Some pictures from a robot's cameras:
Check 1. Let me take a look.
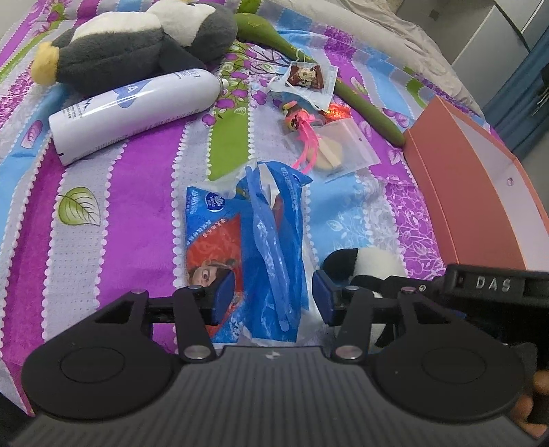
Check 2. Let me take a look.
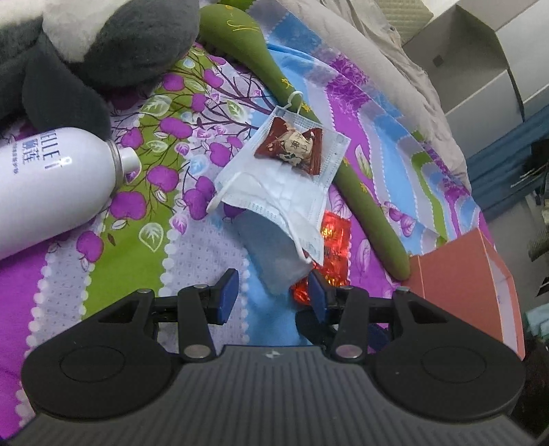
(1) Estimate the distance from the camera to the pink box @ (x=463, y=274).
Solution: Approx. 8.6 inches
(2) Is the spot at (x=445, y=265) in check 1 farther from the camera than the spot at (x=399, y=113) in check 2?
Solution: No
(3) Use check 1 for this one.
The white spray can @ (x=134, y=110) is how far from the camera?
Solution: Approx. 8.9 inches
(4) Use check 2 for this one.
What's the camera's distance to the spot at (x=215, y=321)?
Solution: Approx. 3.8 inches
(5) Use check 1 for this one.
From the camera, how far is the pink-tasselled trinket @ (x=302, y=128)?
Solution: Approx. 11.6 inches
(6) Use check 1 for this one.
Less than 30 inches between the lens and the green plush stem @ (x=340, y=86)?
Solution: Yes
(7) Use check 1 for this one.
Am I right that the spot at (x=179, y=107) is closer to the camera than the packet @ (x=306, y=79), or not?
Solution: Yes
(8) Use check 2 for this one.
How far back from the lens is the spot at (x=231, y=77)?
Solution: Approx. 10.0 inches
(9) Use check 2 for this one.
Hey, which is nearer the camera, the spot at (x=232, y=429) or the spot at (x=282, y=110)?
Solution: The spot at (x=232, y=429)
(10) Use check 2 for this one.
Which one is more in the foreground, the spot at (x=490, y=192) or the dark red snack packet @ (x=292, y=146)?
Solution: The dark red snack packet @ (x=292, y=146)
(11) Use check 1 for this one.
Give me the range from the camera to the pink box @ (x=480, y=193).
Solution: Approx. 9.3 inches
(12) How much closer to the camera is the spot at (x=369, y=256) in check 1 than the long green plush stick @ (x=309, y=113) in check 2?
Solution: 2.2 inches
